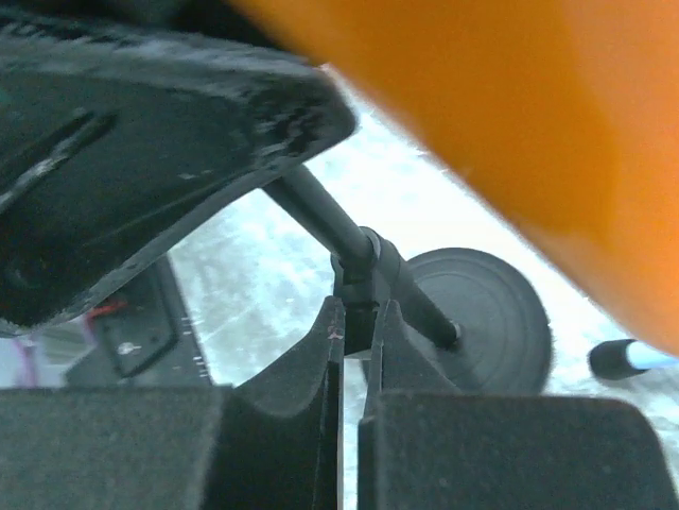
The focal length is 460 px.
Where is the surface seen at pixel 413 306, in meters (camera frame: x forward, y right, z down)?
(0.193, 0.032, 0.022)

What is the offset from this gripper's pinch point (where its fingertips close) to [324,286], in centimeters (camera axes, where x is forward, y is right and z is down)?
(18.5, -1.9, 0.4)

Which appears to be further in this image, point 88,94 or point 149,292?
point 149,292

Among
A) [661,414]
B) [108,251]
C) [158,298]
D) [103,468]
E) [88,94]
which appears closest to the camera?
[103,468]

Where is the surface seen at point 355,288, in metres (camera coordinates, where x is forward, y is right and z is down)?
(0.145, 0.006, 0.010)

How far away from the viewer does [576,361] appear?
0.785ft

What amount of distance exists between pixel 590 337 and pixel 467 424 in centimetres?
24.9

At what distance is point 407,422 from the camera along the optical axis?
3.1 centimetres

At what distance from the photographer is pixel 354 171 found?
0.360 m

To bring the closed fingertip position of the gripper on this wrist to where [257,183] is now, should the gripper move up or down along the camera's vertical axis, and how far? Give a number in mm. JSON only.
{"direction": "up", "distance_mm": 30}

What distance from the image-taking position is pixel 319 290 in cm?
33.5

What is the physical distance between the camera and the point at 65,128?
0.071 meters

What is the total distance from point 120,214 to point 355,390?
5.4 cm

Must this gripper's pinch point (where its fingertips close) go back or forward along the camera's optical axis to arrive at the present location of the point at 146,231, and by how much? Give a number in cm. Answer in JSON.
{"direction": "back", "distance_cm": 6.0}

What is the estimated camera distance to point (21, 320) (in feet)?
0.313

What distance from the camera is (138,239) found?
90 mm

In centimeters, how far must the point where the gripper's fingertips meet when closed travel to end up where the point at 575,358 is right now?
15.6

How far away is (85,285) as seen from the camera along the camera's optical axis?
9.4 cm

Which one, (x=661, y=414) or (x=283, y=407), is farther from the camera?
(x=661, y=414)

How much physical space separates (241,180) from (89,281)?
3.9cm

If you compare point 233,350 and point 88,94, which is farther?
point 233,350

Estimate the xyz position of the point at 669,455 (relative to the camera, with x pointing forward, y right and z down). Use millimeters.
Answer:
(206, 159, 97)

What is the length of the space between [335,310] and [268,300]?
0.747 ft

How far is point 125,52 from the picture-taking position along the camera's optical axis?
2.53 inches

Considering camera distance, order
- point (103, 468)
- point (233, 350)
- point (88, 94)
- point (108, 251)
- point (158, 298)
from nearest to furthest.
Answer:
1. point (103, 468)
2. point (88, 94)
3. point (108, 251)
4. point (233, 350)
5. point (158, 298)

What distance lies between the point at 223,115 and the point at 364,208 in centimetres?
27.5

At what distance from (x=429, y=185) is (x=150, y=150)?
0.878ft
